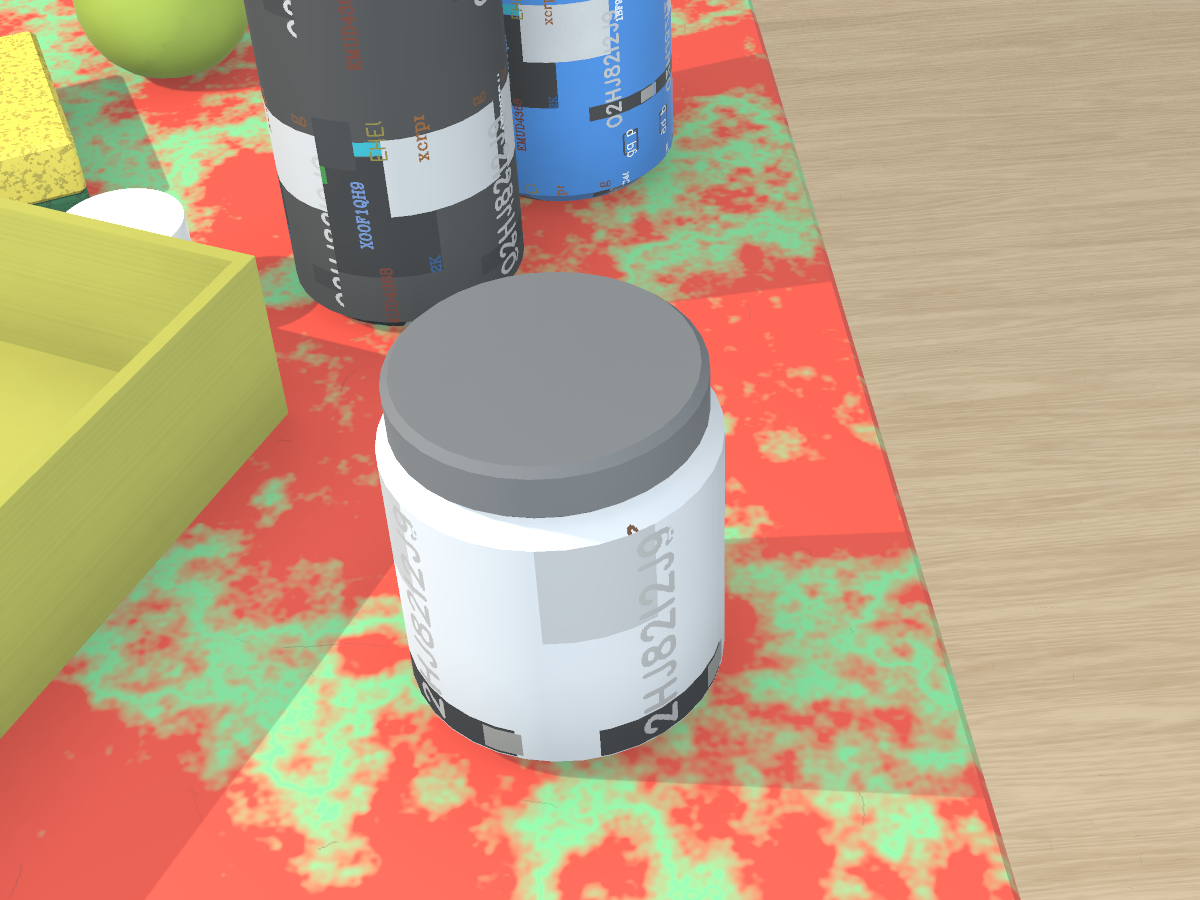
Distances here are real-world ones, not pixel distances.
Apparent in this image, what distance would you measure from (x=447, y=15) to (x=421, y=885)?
248mm

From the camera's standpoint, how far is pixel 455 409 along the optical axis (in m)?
0.38

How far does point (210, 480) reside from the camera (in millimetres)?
503

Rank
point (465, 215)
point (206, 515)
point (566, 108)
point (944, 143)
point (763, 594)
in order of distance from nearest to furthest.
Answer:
point (763, 594)
point (206, 515)
point (465, 215)
point (566, 108)
point (944, 143)

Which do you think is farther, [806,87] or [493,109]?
[806,87]

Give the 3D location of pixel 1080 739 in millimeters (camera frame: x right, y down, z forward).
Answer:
(366, 220, 1303)

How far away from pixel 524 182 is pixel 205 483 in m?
0.18

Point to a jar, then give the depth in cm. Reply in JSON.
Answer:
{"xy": [556, 512], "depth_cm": 36.9}

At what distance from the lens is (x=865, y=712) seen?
1.421 ft

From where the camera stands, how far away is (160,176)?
64.6cm

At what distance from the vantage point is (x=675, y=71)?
68.9cm

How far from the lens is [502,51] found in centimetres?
53.0

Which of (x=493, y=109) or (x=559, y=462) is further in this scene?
(x=493, y=109)

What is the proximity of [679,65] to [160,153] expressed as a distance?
20.8 centimetres

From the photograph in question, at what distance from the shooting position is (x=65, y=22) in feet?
2.45

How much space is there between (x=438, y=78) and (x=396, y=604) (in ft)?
0.52

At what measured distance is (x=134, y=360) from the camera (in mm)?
461

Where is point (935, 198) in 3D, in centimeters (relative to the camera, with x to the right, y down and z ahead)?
(36.8, -27.6, 187.7)
